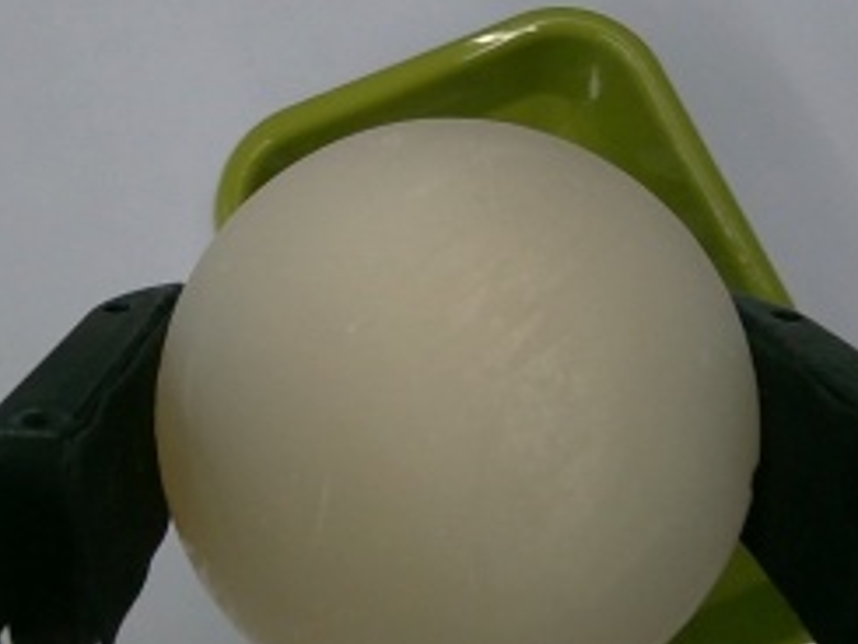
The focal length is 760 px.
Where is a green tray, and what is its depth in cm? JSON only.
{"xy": [558, 75], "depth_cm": 16.1}
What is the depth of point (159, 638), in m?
0.164
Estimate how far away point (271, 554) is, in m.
0.071
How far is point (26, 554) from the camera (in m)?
0.066
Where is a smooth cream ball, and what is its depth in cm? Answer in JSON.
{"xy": [460, 383], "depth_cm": 6.8}
